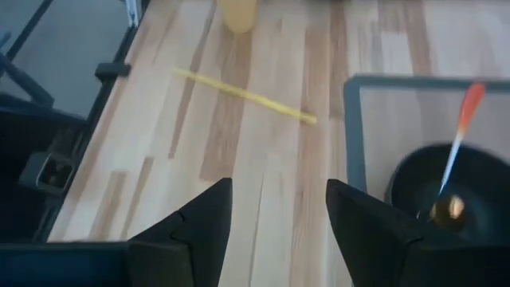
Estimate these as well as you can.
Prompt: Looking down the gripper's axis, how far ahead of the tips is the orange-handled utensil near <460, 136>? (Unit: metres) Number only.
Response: 0.164

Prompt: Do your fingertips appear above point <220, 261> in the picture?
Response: yes

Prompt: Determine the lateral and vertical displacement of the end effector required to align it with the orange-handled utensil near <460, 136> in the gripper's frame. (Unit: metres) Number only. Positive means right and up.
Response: (0.208, -0.032)

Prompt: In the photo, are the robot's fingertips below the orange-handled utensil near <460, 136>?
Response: yes

